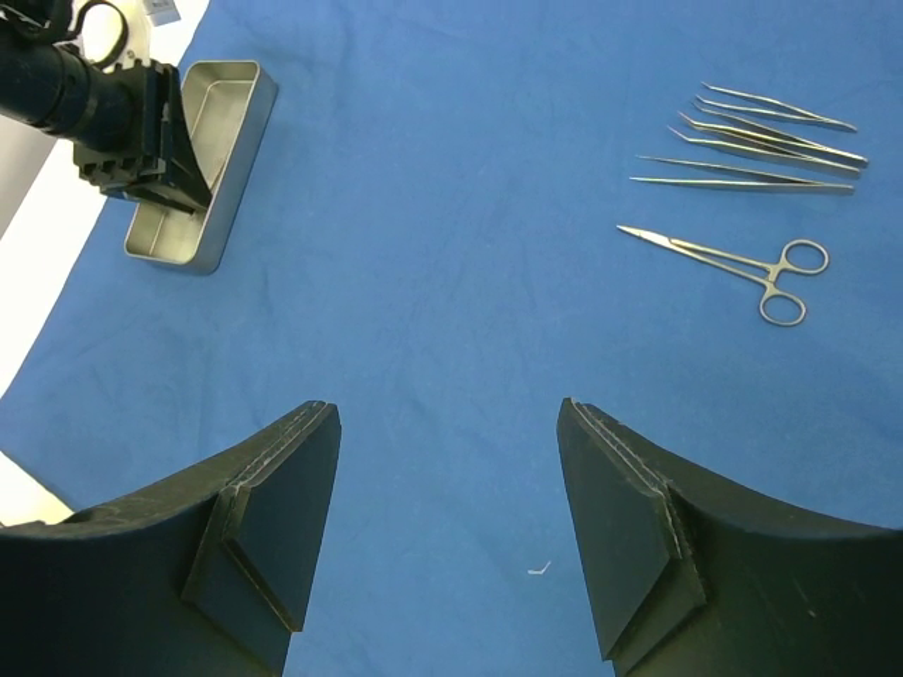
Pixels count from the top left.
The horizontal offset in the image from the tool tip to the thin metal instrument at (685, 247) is 0.157 m to the right.
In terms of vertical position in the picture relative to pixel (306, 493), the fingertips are further up.
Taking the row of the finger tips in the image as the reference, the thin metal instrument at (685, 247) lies above it.
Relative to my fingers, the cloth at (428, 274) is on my left.
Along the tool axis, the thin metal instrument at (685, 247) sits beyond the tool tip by 0.196 m.
